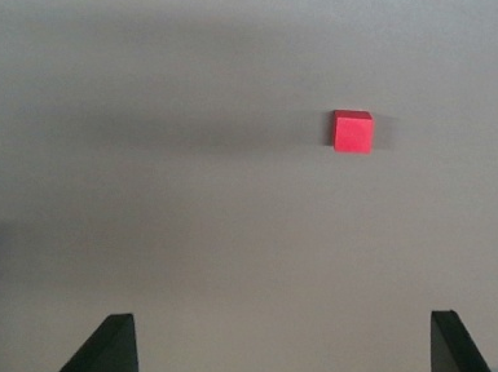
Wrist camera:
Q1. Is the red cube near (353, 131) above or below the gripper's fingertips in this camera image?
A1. above

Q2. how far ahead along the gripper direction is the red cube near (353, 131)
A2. 32.7 cm

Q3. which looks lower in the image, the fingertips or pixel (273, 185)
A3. the fingertips

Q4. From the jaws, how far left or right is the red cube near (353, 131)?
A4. right 4.9 cm

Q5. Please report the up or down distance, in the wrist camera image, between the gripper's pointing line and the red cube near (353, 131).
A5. up 2.8 cm

